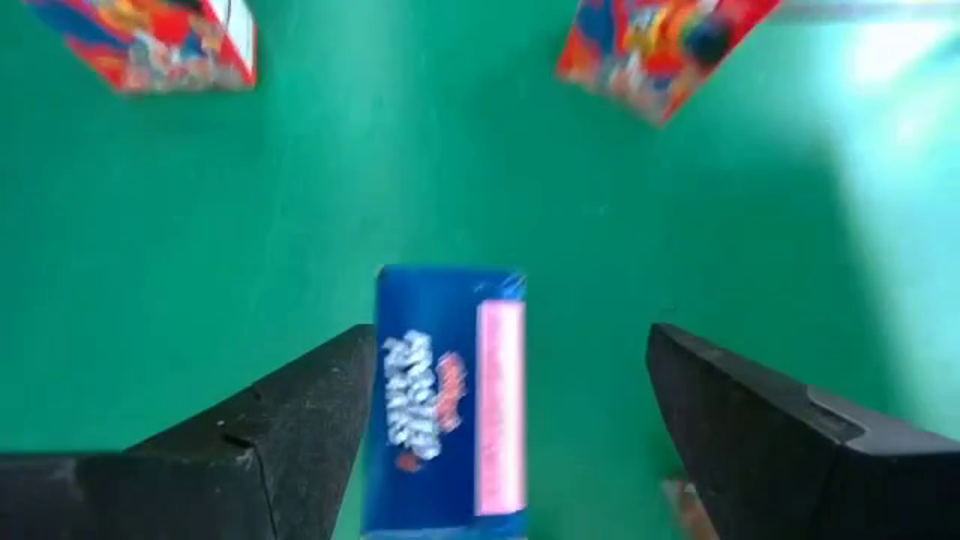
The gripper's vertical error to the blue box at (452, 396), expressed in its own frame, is 0.020 metres down.
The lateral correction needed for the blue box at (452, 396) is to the left.
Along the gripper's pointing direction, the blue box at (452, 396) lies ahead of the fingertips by 0.011 metres.
